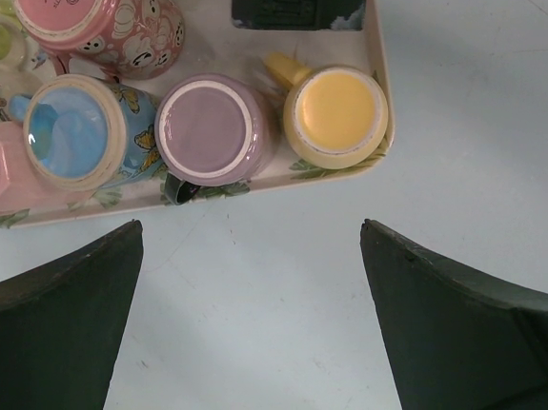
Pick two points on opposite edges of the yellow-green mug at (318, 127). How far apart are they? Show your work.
Real size ≈ 6.4 cm
Opposite edges: (312, 162), (331, 65)
Size in the image = √((331 - 312)² + (162 - 65)²) = 99 px
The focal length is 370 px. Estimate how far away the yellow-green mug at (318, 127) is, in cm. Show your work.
Distance = focal length × real size / size in the image = 370 × 6.4 / 99 = 23.9 cm
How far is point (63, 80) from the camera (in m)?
0.256
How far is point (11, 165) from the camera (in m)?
0.282
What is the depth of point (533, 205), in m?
0.311
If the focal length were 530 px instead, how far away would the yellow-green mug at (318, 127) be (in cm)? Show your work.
Distance = focal length × real size / size in the image = 530 × 6.4 / 99 = 34.3 cm
